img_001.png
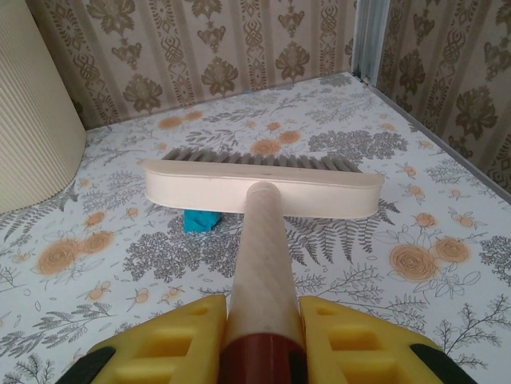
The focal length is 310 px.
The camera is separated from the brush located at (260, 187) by eighteen centimetres.
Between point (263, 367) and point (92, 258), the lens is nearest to point (263, 367).
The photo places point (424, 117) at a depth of fifty-two centimetres.
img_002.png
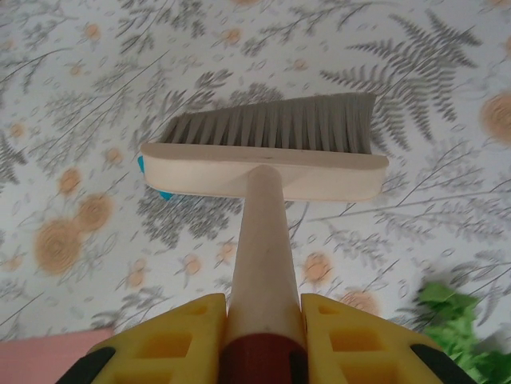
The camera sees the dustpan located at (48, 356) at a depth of twenty-four centimetres.
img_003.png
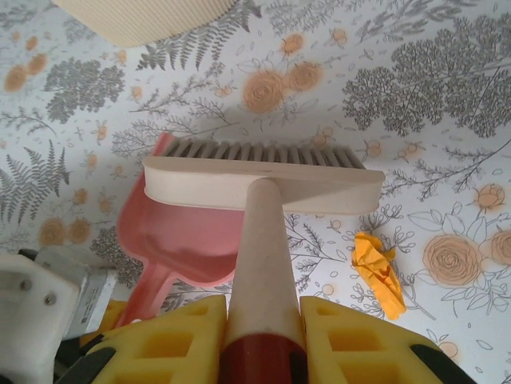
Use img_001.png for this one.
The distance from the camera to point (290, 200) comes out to nineteen centimetres.
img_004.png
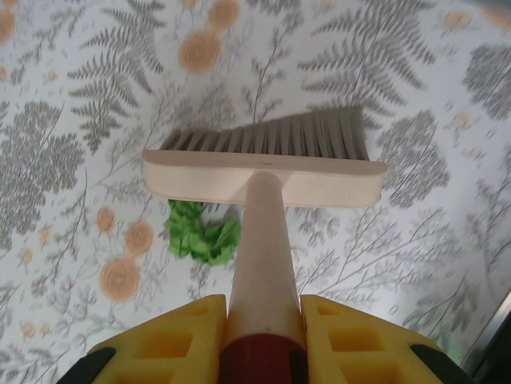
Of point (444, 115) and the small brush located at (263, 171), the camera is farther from point (444, 115).
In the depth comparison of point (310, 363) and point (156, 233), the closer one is point (310, 363).
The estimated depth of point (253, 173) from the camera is nineteen centimetres.
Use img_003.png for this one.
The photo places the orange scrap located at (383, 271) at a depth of twenty-three centimetres.
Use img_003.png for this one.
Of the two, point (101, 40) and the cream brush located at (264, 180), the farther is point (101, 40).
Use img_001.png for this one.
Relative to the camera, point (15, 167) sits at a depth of thirty-six centimetres.
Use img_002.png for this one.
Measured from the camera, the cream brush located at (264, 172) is seventeen centimetres away.
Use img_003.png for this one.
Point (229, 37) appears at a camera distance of thirty-three centimetres.
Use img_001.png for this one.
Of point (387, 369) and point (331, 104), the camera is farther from point (331, 104).
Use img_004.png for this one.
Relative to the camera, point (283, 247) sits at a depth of twelve centimetres.
